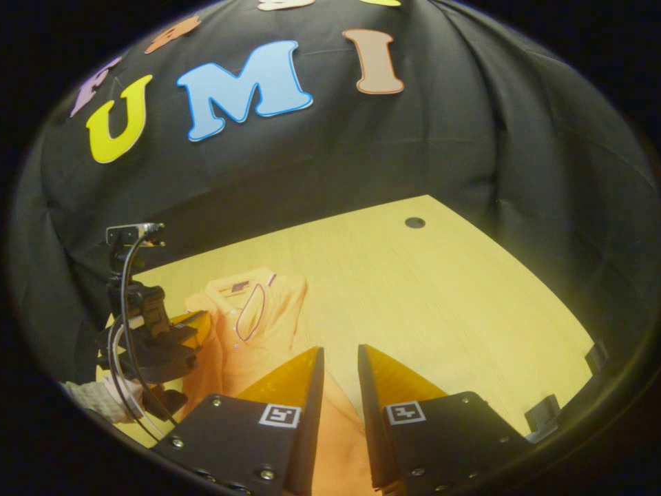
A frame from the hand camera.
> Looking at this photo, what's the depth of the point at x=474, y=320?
Around 0.275m.
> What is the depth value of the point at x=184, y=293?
Around 0.452m.
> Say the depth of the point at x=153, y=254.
Around 0.593m.
